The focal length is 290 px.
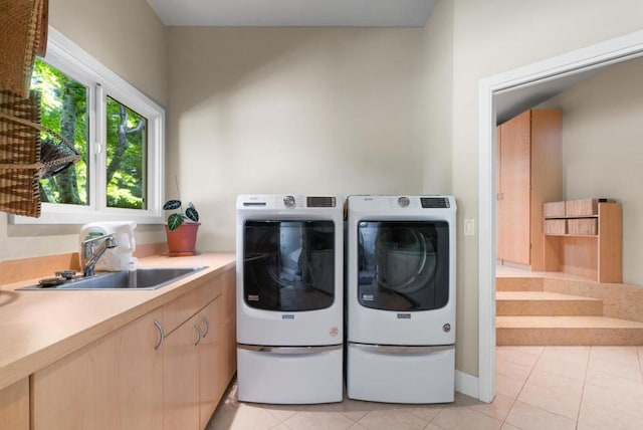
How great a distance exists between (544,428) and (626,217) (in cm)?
257

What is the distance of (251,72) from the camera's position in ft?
8.20

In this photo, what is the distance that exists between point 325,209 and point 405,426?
131 centimetres

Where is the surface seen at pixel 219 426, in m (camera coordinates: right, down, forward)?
(-0.57, 1.18, 1.60)

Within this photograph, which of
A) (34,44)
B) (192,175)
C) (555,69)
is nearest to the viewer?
(34,44)

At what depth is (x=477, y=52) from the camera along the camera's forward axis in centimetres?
189

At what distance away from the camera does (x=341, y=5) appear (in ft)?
7.43

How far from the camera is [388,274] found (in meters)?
1.80

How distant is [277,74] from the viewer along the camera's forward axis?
2.50m

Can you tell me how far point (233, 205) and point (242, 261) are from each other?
2.79 feet

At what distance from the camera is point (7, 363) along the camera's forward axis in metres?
0.52

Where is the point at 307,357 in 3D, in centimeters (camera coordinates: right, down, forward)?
(-8, 87, 176)

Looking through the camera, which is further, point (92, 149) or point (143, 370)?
point (92, 149)

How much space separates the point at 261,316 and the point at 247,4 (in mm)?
2332

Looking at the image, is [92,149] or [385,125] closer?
[92,149]

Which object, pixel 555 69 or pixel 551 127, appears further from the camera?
pixel 551 127

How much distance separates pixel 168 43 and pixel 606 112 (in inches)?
177

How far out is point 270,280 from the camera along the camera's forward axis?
1.78 meters

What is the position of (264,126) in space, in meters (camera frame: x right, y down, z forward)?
(-0.49, -0.77, 2.50)

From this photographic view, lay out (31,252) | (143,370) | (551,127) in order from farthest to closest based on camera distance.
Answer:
(551,127) → (31,252) → (143,370)

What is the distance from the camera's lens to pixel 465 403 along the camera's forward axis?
1.82 metres

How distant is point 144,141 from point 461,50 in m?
2.50

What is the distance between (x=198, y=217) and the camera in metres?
2.35
